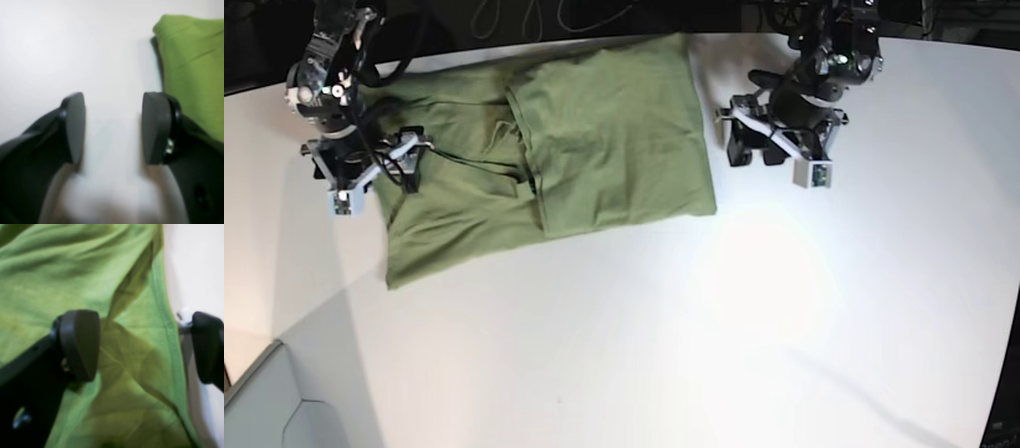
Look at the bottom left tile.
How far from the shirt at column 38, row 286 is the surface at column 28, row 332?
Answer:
About 0.028m
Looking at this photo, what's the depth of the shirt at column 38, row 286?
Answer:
About 0.114m
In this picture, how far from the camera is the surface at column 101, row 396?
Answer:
About 0.102m
